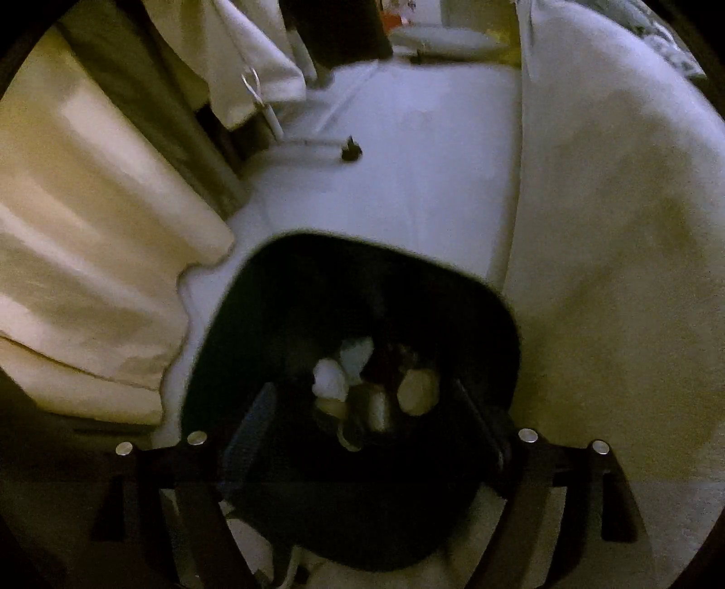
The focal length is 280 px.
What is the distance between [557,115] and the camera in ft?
0.773

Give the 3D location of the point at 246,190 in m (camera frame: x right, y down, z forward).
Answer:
(-0.289, -0.287, 0.608)

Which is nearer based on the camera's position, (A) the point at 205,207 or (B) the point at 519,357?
(B) the point at 519,357

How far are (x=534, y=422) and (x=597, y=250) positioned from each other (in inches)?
4.42

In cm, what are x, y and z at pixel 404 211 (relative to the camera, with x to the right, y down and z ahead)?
(8.5, -18.6, 52.8)

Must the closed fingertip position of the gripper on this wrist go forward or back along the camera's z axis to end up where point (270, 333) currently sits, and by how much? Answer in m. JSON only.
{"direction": "forward", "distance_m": 0.138}

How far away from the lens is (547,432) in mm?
113

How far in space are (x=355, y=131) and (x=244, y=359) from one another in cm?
65.6

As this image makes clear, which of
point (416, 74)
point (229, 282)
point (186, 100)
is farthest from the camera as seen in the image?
point (416, 74)

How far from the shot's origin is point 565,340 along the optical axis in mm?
133

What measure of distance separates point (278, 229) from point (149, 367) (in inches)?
16.38

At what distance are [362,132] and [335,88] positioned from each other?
0.272m

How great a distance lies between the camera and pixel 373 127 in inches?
24.92

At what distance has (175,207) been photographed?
15.33 inches

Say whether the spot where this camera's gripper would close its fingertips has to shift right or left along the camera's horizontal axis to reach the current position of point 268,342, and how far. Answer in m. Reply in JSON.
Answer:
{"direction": "left", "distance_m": 0.095}

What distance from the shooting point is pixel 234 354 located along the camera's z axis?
0.225 metres

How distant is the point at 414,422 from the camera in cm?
37.3

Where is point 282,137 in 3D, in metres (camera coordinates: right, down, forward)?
(-0.203, -0.426, 0.591)

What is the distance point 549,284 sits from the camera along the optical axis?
18.4 centimetres

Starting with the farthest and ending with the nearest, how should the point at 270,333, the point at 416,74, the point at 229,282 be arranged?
the point at 416,74 → the point at 229,282 → the point at 270,333

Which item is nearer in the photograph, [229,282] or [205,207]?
[205,207]

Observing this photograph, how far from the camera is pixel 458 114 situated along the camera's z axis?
0.610m

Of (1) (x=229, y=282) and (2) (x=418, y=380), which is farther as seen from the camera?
(1) (x=229, y=282)

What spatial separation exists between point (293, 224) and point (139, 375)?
46.9cm

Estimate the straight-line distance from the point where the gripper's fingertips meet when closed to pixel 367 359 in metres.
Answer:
0.293

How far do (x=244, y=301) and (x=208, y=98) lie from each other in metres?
0.439

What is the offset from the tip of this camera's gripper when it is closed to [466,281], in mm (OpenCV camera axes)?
(68, -53, 48)
